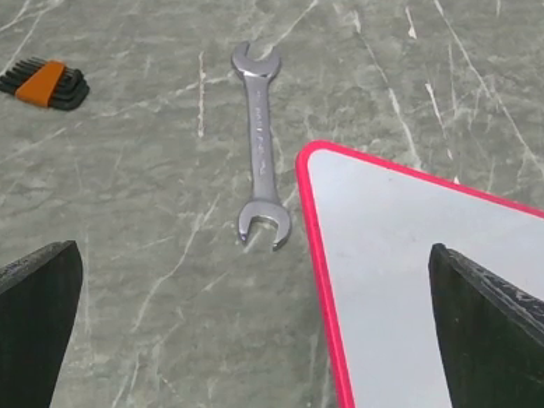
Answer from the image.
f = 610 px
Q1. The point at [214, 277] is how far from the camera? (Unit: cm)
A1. 47.0 cm.

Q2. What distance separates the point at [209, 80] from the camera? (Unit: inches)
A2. 22.5 in.

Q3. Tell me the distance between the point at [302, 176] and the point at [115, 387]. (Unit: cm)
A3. 21.2 cm.

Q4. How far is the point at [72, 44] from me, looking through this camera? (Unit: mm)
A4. 582 mm.

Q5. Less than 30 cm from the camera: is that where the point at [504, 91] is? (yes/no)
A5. No.

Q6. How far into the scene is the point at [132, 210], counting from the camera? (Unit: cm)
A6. 49.4 cm.

